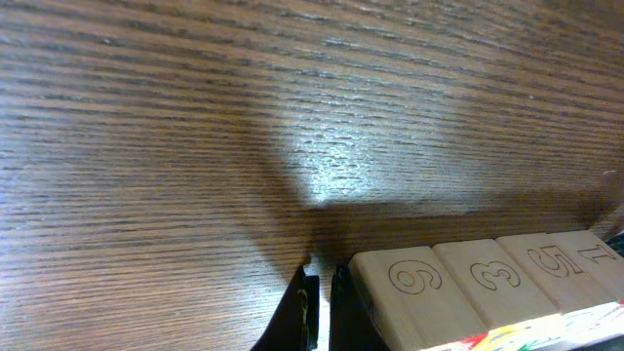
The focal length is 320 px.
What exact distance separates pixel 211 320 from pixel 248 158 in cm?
6.1

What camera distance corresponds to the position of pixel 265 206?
73 millimetres

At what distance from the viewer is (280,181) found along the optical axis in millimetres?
70

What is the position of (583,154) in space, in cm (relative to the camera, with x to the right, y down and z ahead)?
(8.7, -0.7, 10.0)

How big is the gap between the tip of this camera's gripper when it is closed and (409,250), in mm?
34

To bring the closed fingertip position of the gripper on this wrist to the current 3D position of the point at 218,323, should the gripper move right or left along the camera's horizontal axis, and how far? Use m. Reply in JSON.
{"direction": "left", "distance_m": 0.029}

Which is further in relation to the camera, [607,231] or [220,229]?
[607,231]

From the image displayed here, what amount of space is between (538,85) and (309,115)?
0.06 meters

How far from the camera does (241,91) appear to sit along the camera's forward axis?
54 millimetres

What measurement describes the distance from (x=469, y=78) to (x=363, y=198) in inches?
1.44

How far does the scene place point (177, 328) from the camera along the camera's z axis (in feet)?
0.31

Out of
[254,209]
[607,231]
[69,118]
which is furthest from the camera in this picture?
[607,231]

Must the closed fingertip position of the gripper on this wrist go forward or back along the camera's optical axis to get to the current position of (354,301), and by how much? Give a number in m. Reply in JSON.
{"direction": "back", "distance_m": 0.024}

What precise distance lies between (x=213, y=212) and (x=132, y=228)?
0.02 metres

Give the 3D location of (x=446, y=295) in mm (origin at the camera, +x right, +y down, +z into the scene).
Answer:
(38, 34, 89)

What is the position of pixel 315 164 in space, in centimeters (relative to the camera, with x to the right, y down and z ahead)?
(0.1, -0.3, 7.0)

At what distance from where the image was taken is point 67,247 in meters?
0.06

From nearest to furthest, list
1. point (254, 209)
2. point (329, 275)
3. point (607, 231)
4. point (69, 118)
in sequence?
point (69, 118), point (254, 209), point (329, 275), point (607, 231)

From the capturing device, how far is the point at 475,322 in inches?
3.32

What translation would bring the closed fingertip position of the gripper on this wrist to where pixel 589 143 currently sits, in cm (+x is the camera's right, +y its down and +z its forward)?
(8.7, -4.4, 0.2)

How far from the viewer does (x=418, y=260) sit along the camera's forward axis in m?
0.10

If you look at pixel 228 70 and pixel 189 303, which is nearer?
pixel 228 70

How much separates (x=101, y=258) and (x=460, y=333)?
3.45 inches

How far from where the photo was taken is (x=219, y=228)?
0.07 meters

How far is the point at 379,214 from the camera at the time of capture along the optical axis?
0.09 metres

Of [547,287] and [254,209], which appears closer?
[254,209]

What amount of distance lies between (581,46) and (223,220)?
9.0 centimetres
